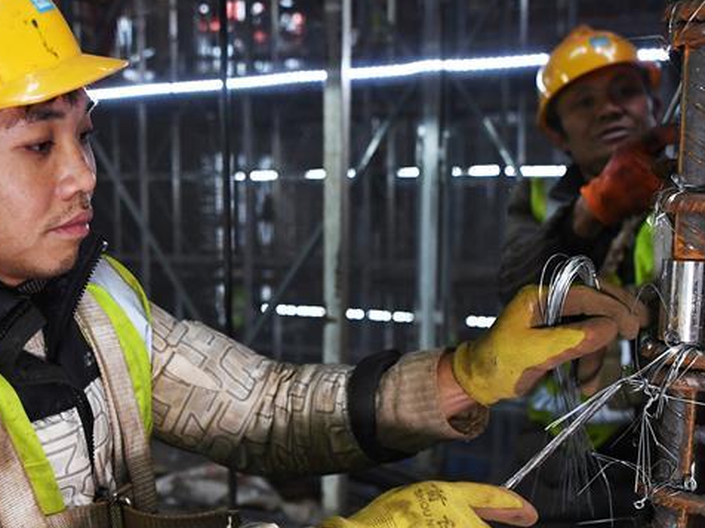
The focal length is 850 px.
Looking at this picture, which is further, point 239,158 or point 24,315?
point 239,158

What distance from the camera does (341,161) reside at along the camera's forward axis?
17.1 feet

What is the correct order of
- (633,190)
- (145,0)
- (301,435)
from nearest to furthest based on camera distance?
(301,435) → (633,190) → (145,0)

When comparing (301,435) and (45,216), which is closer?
(45,216)

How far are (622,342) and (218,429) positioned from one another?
6.31ft

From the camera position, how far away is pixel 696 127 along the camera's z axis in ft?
4.06

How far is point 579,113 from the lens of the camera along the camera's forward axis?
12.0ft

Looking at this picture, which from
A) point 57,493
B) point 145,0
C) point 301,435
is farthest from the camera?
point 145,0

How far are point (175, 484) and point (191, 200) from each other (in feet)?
16.2

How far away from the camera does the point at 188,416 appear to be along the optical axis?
6.85ft

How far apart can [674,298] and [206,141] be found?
30.1 feet

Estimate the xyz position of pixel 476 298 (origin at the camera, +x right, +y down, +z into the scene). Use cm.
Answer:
(116, 33, 825)

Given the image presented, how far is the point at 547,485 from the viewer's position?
141 inches

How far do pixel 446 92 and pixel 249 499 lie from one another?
3229mm

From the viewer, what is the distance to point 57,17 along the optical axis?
1756 mm

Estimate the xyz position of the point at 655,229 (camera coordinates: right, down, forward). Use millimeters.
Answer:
(448, -49, 1328)

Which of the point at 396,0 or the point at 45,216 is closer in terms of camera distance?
the point at 45,216

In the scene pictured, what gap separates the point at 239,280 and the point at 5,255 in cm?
783

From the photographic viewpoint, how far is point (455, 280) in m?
8.01

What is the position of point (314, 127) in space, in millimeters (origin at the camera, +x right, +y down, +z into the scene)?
(-472, -1650, 10449)

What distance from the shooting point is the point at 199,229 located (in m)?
10.2

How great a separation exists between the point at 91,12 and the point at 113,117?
48.0 inches

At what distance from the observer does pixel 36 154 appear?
166 cm
